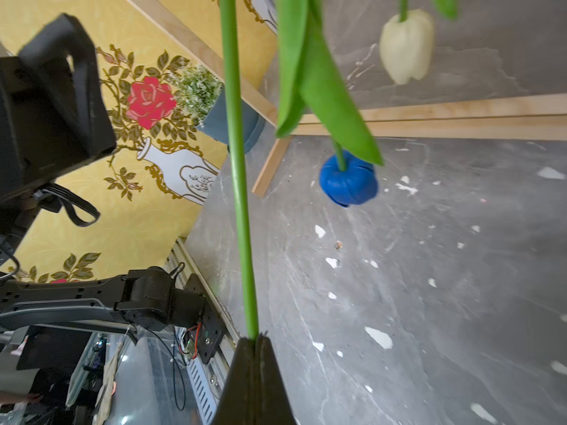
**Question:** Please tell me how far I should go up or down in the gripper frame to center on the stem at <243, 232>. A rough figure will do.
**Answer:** up by 0.04 m

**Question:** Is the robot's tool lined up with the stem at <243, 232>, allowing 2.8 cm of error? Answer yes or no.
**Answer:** no

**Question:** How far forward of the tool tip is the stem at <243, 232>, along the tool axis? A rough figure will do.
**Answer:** 0.01 m

